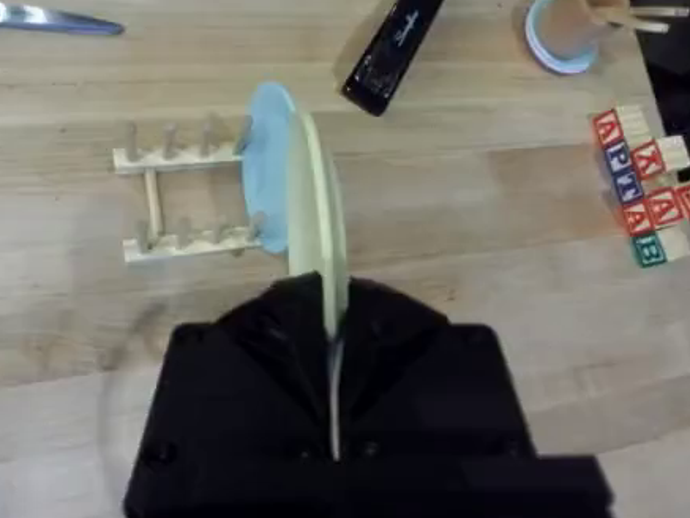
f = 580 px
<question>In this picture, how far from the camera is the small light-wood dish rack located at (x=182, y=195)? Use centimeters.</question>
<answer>43.1 centimeters or so.</answer>
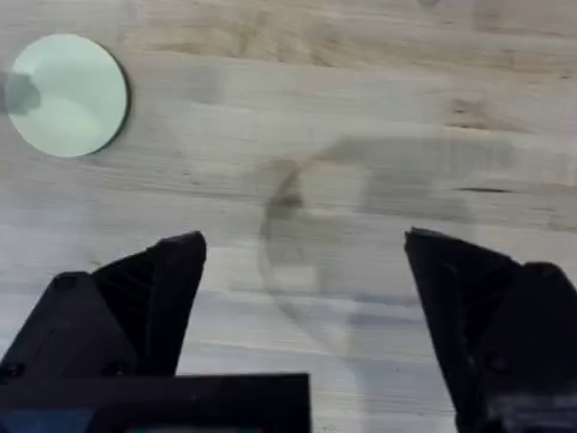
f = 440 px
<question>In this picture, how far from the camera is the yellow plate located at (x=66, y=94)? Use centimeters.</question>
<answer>42.7 centimeters or so.</answer>
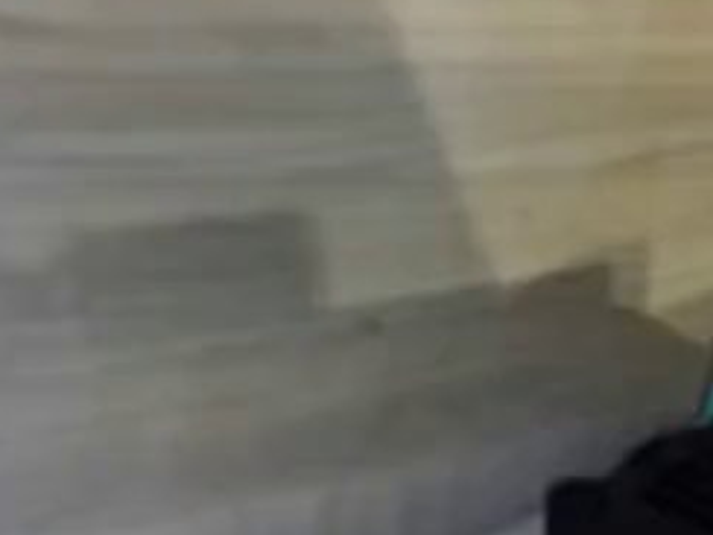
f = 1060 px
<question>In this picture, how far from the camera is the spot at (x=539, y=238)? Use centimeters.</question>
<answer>15.7 centimeters or so.</answer>
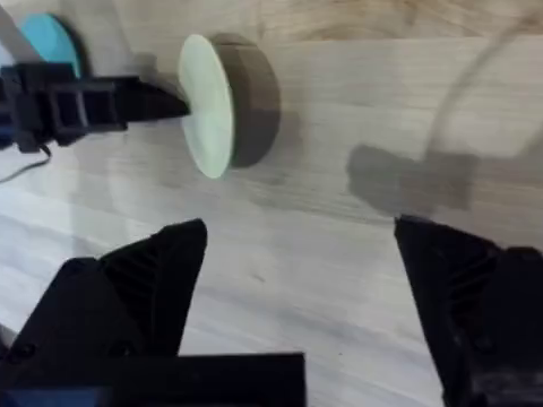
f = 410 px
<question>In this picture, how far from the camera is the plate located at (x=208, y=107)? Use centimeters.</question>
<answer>34.1 centimeters or so.</answer>
